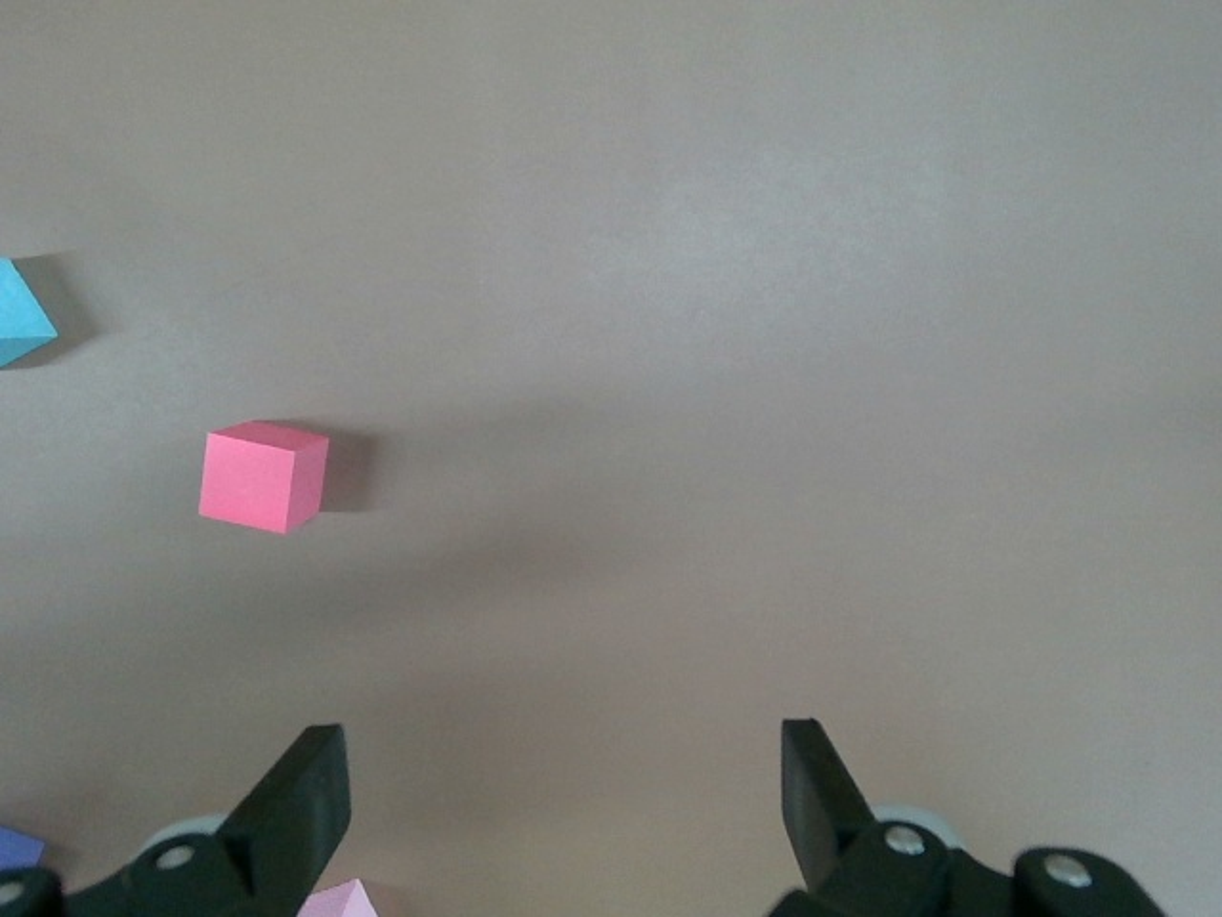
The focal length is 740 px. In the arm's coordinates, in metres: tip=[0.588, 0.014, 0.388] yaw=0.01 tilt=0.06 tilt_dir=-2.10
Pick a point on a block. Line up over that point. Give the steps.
Block: pixel (264, 469)
Spot straight below the gripper: (613, 452)
Gap right in the image ≈ -0.233 m
Gap up in the image ≈ 0.000 m
Image right, in the arm's axes = (cos(yaw), sin(yaw)) = (cos(0.01), sin(0.01)) = (1.000, 0.010)
Image up, in the arm's axes = (-sin(yaw), cos(yaw)) = (-0.010, 1.000)
Move = gap right × image right + gap up × image up = -0.233 × (1.000, 0.010) + 0.000 × (-0.010, 1.000) = (-0.233, -0.002) m
Goal = tip + move = (0.588, 0.014) + (-0.233, -0.002) = (0.355, 0.012) m
Distance to move = √((-0.233)² + (-0.002)²) = 0.233 m
Lined up already (within 0.02 m)? 0.233 ≥ 0.02, so no
